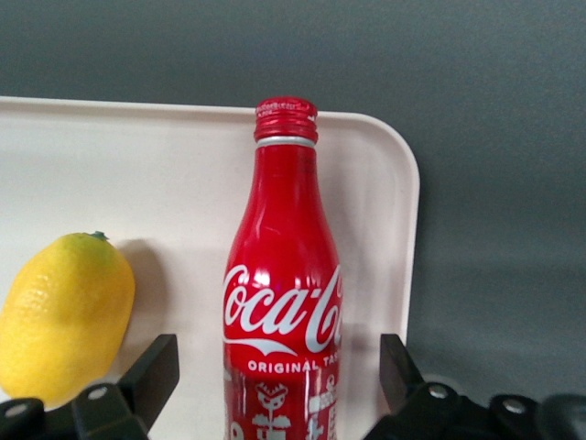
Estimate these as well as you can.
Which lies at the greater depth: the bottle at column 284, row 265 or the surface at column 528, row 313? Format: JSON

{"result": "surface at column 528, row 313"}

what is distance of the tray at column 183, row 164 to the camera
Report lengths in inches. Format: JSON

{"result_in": 7.9}

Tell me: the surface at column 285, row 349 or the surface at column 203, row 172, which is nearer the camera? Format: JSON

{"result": "surface at column 285, row 349"}

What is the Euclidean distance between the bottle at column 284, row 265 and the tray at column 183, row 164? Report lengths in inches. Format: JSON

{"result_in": 3.9}

